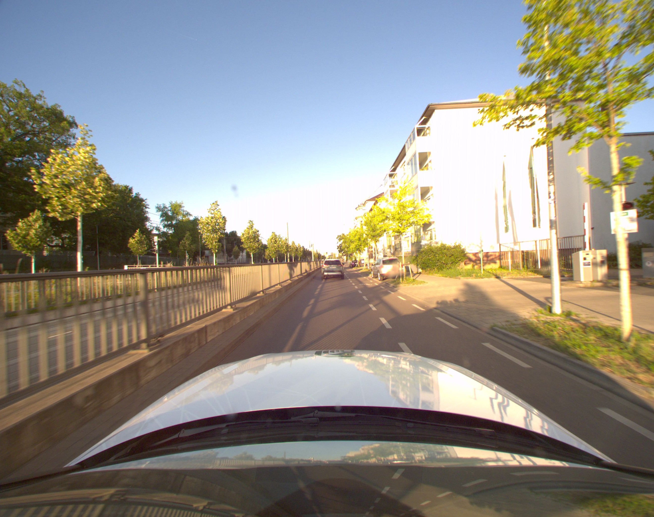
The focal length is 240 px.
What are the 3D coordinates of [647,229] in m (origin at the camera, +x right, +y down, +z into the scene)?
(24.56, -2.11, 19.05)

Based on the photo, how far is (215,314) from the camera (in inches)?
200

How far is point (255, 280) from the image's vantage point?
7347mm

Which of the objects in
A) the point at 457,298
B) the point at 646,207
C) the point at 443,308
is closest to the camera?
the point at 443,308

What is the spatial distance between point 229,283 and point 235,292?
0.37m

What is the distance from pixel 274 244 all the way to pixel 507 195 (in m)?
30.2

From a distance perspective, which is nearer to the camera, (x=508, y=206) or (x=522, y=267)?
(x=508, y=206)

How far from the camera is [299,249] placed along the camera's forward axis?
225 ft

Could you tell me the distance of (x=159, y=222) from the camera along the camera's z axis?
7690cm

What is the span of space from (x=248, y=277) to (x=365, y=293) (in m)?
5.82

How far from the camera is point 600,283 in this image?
9033 mm

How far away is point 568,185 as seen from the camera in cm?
1994

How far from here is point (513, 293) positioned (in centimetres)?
859

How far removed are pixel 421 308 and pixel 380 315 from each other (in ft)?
5.70

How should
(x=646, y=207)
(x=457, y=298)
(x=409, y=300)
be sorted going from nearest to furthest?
1. (x=457, y=298)
2. (x=409, y=300)
3. (x=646, y=207)

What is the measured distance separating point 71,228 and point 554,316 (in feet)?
152

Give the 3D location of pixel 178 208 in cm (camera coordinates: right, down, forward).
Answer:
(-4858, -1529, 7766)

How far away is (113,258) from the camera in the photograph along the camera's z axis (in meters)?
43.3

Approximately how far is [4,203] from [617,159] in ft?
177

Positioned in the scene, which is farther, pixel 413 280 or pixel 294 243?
pixel 294 243

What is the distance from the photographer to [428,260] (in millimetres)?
19198

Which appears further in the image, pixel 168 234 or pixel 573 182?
pixel 168 234

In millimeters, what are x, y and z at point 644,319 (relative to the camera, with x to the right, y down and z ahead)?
(6143, 1218, 4806)
